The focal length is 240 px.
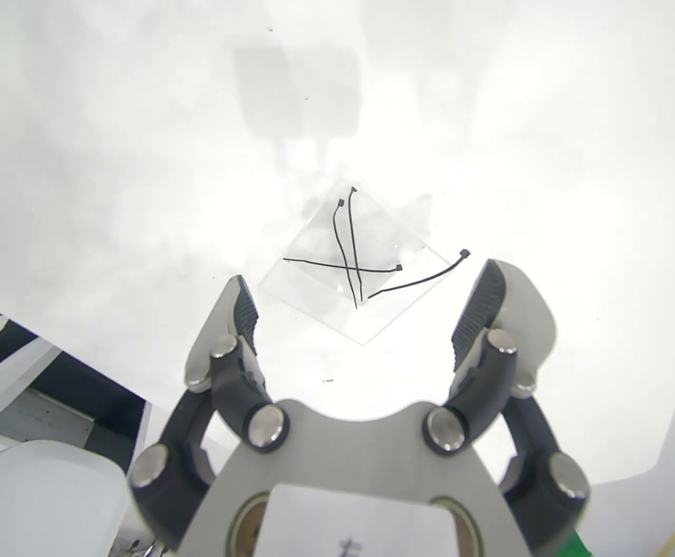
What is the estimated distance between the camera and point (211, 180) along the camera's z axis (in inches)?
6.34

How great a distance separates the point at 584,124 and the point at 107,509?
61.7 cm

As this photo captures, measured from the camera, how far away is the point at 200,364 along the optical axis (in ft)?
0.260

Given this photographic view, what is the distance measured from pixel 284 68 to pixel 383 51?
0.187 ft

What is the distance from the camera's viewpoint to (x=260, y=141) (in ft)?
0.496

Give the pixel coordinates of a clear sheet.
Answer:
(380, 318)

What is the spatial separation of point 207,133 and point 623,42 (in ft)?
0.826

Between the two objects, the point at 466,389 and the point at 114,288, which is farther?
the point at 114,288

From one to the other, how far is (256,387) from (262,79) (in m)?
0.160

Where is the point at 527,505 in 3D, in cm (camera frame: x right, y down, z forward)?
(4.0, 5.8, 5.5)

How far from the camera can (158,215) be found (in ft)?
0.563

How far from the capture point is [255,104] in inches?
5.58

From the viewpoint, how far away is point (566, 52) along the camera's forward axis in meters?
0.135

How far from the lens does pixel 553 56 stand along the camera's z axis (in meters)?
0.135

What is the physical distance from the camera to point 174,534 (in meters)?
0.052

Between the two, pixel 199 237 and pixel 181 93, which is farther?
pixel 199 237

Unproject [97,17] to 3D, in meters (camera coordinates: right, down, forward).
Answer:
(-0.137, -0.127, 0.120)

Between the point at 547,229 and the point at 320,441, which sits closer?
the point at 320,441
